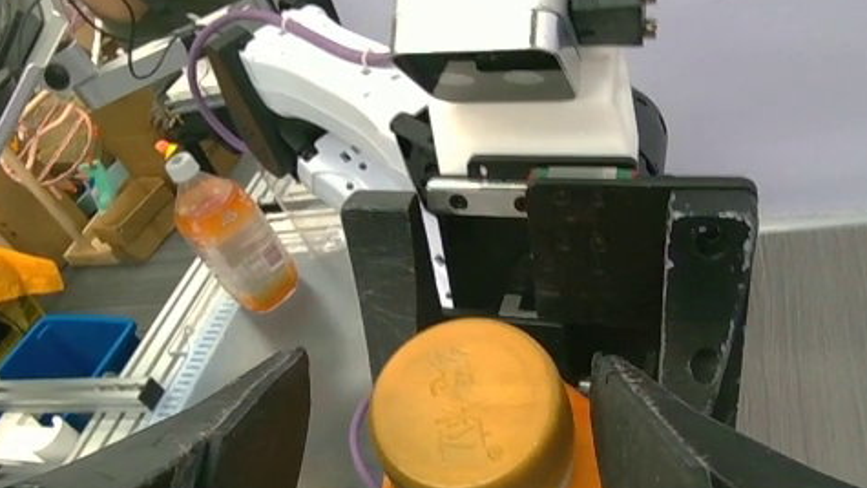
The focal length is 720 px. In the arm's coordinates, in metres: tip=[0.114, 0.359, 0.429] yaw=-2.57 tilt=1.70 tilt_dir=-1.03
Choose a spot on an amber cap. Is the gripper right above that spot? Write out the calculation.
Amber cap: pixel (470, 404)
Spot straight below the gripper: (445, 366)
Error right in the image: about 0.006 m
Error up in the image: about -0.015 m
Image right, in the arm's axes = (cos(yaw), sin(yaw)) = (cos(-2.57), sin(-2.57)) = (-0.841, -0.541)
Image up, in the arm's axes = (-sin(yaw), cos(yaw)) = (0.541, -0.841)
Move = error right * image right + error up * image up = 0.006 * (-0.841, -0.541) + (-0.015) * (0.541, -0.841) = (-0.013, 0.009) m
New position = tip + move = (0.114, 0.359) + (-0.013, 0.009) = (0.101, 0.368) m
Distance to move = sqrt((-0.013)^2 + 0.009^2) = 0.016 m
Lined up (within 0.02 m)? 0.016 < 0.02, so yes
